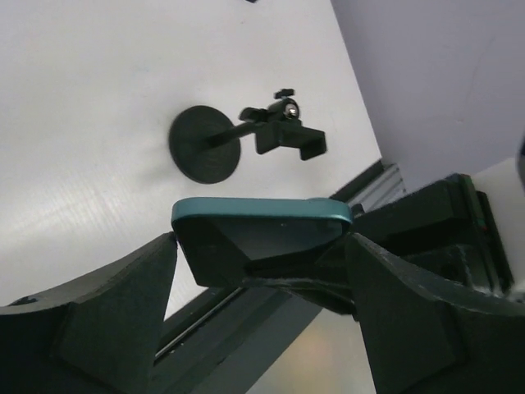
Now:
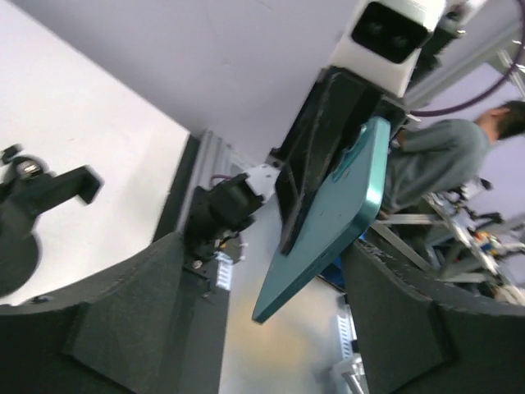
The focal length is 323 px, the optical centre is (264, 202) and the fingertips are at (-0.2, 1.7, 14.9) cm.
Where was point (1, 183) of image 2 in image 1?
[265, 110]
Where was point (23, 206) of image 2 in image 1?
[277, 133]
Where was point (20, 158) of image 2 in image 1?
[291, 100]
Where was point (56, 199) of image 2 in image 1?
[291, 142]
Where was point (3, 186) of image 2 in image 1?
[265, 112]
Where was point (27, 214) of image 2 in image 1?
[276, 140]
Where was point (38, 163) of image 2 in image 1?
[297, 110]
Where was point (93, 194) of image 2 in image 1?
[313, 156]
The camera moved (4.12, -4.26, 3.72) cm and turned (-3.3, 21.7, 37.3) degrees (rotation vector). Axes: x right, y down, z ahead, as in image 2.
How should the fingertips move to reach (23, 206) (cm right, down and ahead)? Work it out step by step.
In image 1: (277, 133)
Lens distortion: small
Corrected for the turn = (277, 133) rotated by (3.3, -21.7, -37.3) degrees = (102, 156)
Disparity in x = 102 - 23 = 79 px
Pixels from centre = 102 - 264 = -162 px
Depth = (focal length * move right - pixels from centre * move ahead) / disparity = (323 * 4.12 - (-162) * 3.72) / 79 = (1330.76 - (-602.64)) / 79 = 1933.4 / 79 = 24.5 cm
Right of the camera: about -18.6 cm
Down from the camera: about 0.3 cm
Offset = (right, down, depth) - fingertips = (-18.6, 0.3, 24.5) - (-0.2, 1.7, 14.9) = (-18.4, -1.4, 9.6) cm
Between the fingers? no
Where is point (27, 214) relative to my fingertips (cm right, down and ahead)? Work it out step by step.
In image 1: (276, 140)
Lens distortion: small
Corrected for the turn = (276, 140) rotated by (3.3, -21.7, -37.3) degrees = (106, 163)
Disparity in x = 106 - 27 = 79 px
Pixels from centre = 106 - 264 = -158 px
Depth = (focal length * move right - pixels from centre * move ahead) / disparity = (323 * 4.12 - (-158) * 3.72) / 79 = (1330.76 - (-587.76)) / 79 = 1918.52 / 79 = 24.3 cm
Right of the camera: about -18.1 cm
Down from the camera: about 1.0 cm
Offset = (right, down, depth) - fingertips = (-18.1, 1.0, 24.3) - (-0.2, 1.7, 14.9) = (-17.9, -0.7, 9.4) cm
Between the fingers? no
